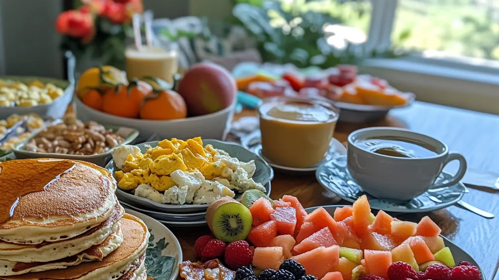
- So how far away from us is the pancake at (60, 277) in this picture, in centimeters?
- 76.1 cm from the camera.
- If I'm looking through this camera, how far away is the white ceramic bowl at (165, 127), in centimeters?
- It's 114.7 cm away.
- Verify: the spot at pixel (11, 226) has smaller depth from the camera than the spot at pixel (196, 185). Write 1 for yes and 0 for no.
- 1
- what is distance of the bowl of scrambled eggs in background at (185, 173) to the camera
In centimeters, please.
- The bowl of scrambled eggs in background at (185, 173) sits about 94.6 cm away.
- How far does the spot at pixel (236, 179) lie from the point of view of this shot, in centimeters?
- The camera is 96.5 cm from the spot at pixel (236, 179).
